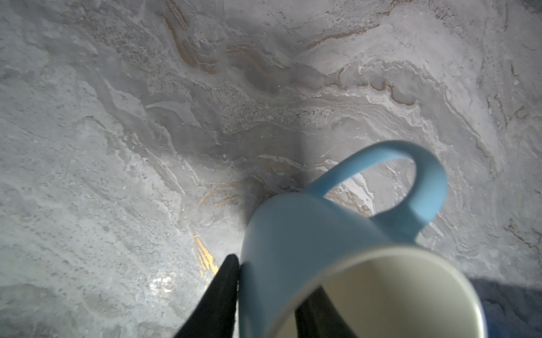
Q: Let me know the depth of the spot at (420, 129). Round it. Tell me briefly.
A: About 18cm from the camera.
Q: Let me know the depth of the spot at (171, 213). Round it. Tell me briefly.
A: The camera is 14cm from the spot at (171, 213).
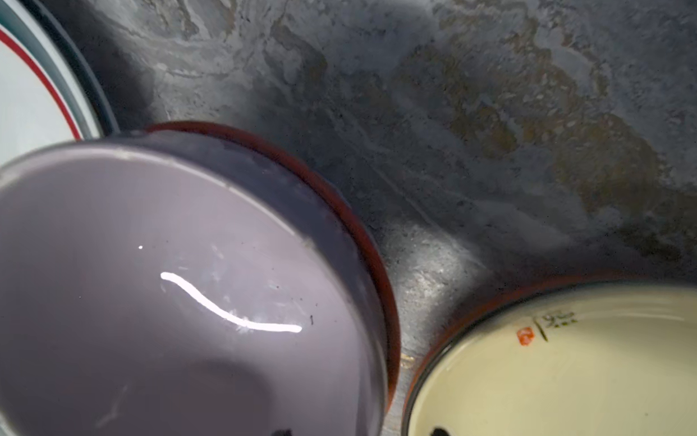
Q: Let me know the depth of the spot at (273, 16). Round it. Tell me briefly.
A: About 15cm from the camera.
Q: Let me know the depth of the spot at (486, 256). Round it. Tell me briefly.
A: The camera is 15cm from the spot at (486, 256).
